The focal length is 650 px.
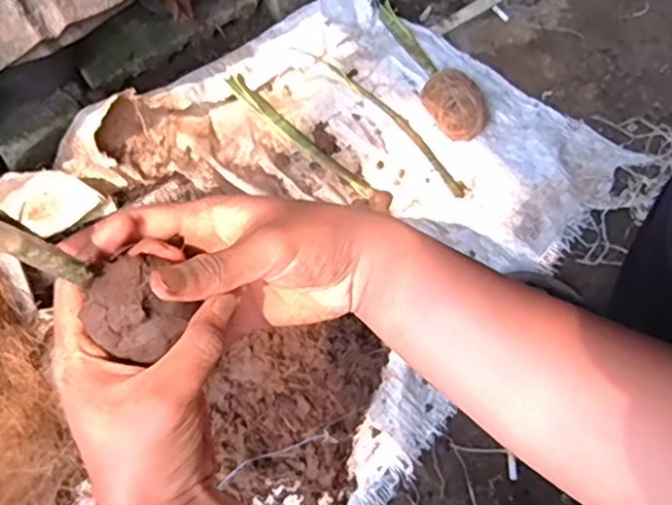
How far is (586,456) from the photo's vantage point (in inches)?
13.37

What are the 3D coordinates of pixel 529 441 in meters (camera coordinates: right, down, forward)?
(0.103, 0.100, 0.355)

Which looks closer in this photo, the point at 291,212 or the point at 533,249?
the point at 291,212

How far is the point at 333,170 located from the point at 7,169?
424 millimetres

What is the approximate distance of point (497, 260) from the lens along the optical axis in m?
0.806

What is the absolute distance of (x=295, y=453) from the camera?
2.332 feet

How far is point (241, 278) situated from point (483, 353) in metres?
0.138

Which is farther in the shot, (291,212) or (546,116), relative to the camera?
(546,116)

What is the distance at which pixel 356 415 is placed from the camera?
0.728 m

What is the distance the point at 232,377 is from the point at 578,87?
611 millimetres

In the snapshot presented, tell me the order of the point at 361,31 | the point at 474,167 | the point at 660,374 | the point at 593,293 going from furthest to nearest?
the point at 361,31 → the point at 474,167 → the point at 593,293 → the point at 660,374

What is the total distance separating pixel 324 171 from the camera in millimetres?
875

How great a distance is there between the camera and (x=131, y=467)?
0.323 metres

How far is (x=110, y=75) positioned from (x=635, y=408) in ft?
2.633

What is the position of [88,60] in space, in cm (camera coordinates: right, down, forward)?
(-34.9, -27.1, 90.9)

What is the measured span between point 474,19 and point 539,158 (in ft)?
0.865

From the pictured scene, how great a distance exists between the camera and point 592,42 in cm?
95.1

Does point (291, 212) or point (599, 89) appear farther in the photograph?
point (599, 89)

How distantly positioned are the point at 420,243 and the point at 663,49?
0.754 metres

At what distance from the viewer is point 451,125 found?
0.850 meters

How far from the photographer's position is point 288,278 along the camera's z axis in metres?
0.349

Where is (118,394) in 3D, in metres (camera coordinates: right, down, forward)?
(-0.108, 0.070, 0.326)

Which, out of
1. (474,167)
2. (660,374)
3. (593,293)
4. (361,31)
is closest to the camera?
(660,374)
